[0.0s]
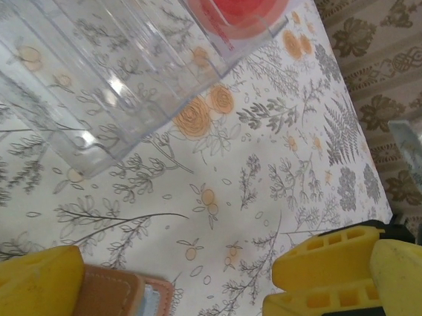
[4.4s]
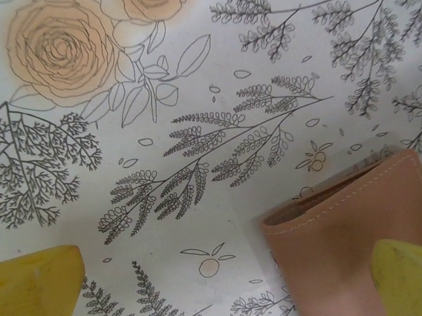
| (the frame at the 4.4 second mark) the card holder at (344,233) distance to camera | 11.1 cm. |
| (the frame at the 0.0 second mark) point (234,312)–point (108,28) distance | 21.6 cm. |
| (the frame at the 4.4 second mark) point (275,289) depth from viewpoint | 12.6 cm. |
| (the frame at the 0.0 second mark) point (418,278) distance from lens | 7.2 cm. |
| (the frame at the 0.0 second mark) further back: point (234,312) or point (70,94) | Point (234,312). |
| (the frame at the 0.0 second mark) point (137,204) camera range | 17.9 cm. |
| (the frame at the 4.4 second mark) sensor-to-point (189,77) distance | 11.6 cm. |
